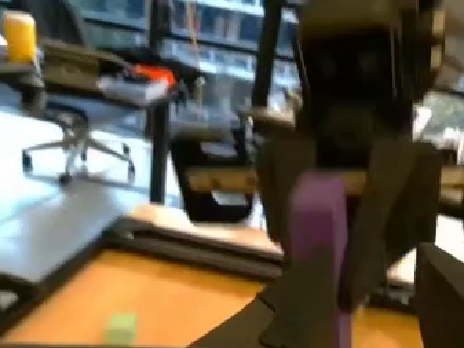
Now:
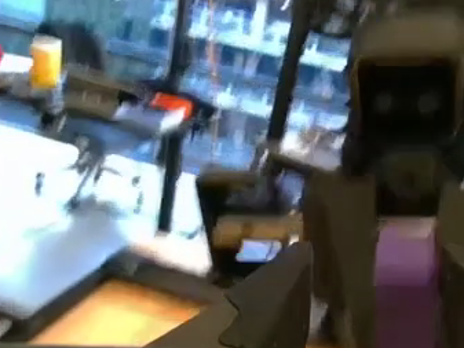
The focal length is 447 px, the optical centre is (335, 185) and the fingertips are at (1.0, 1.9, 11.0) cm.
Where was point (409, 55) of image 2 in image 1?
[343, 26]
